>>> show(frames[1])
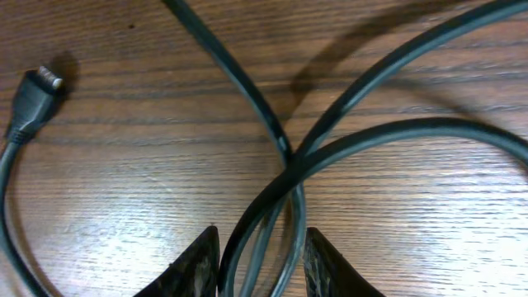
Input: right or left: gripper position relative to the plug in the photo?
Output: right
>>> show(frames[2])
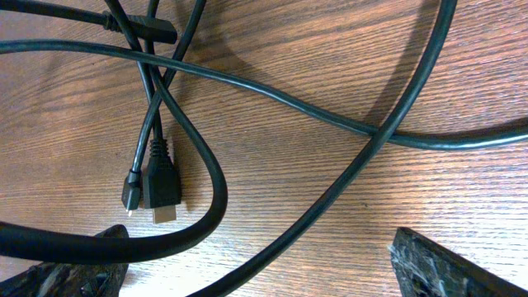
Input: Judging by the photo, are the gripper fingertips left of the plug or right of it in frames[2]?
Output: right
